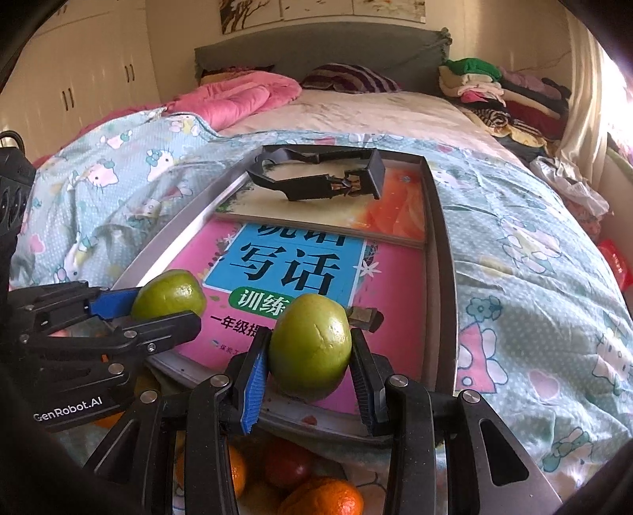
Comparing the spot at (120, 211) and the spot at (453, 406), the smaller distance from the camera belongs to the spot at (453, 406).
The camera is separated from the spot at (359, 195) by two hundred fourteen millimetres.
The spot at (520, 298) is at a depth of one hundred thirty-four millimetres.
Between the spot at (450, 382) and the spot at (393, 361), the nearer to the camera turns out to be the spot at (450, 382).
The range from the camera to the spot at (153, 170) is three hundred seventy-three millimetres.
